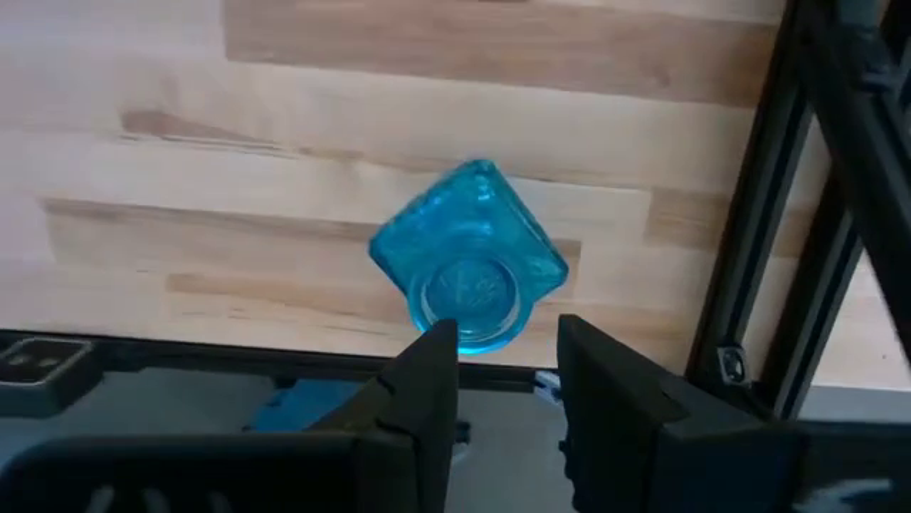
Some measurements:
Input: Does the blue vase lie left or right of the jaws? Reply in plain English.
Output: The side of the gripper that the blue vase is on is the left.
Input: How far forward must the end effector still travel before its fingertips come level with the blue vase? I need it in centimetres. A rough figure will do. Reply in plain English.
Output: Along the gripper's pointing direction, the blue vase lies ahead of the fingertips by 7 centimetres.
